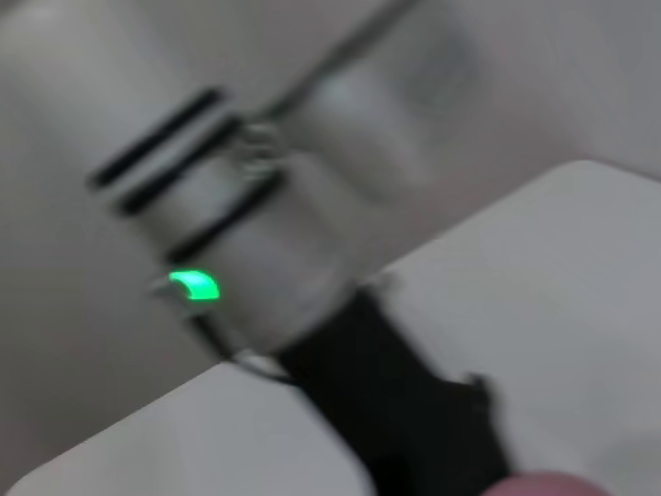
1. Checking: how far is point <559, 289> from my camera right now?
0.627 m, roughly.
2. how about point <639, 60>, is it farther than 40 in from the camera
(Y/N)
N
